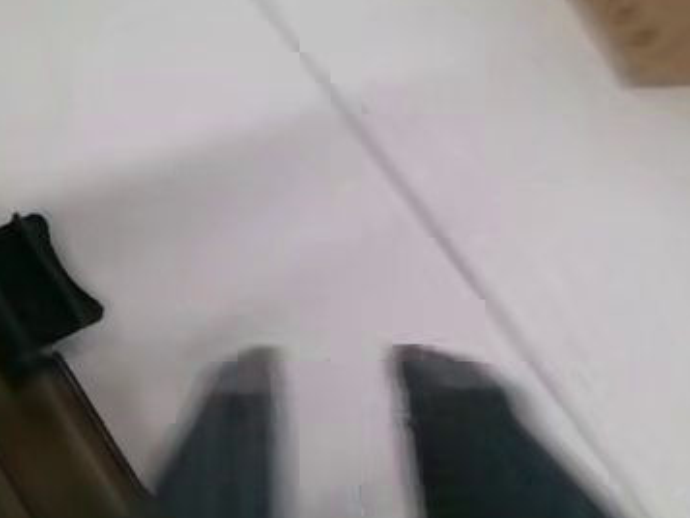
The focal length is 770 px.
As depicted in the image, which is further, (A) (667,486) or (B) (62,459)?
(A) (667,486)

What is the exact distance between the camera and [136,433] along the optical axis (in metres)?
0.17

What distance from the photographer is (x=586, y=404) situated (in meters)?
0.26

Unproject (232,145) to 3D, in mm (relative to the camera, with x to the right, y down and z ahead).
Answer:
(-34, -35, 237)

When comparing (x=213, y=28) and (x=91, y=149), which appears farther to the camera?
(x=213, y=28)

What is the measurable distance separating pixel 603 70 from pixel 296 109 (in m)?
0.18

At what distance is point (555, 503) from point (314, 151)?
19.6 centimetres

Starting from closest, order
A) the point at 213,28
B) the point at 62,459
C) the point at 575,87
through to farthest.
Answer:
the point at 62,459 < the point at 213,28 < the point at 575,87

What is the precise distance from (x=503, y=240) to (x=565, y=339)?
0.04 meters

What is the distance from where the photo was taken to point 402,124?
0.28 m

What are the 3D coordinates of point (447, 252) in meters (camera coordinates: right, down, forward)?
(0.034, -0.002, 0.263)

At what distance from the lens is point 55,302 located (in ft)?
0.56

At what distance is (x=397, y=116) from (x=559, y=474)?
0.737 ft

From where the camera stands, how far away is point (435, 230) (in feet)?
0.87

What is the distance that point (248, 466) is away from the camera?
0.244ft

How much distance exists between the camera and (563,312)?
0.28 metres

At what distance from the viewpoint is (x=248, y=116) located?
0.25 meters

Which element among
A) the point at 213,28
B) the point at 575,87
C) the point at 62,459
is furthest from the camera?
the point at 575,87

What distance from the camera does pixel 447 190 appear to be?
0.28 meters

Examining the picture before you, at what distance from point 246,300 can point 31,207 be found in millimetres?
61

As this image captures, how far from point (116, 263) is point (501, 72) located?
20.2 cm

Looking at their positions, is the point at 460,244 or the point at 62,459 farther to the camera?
the point at 460,244

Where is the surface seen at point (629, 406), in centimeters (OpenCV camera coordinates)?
(9.6, 5.1, 27.1)
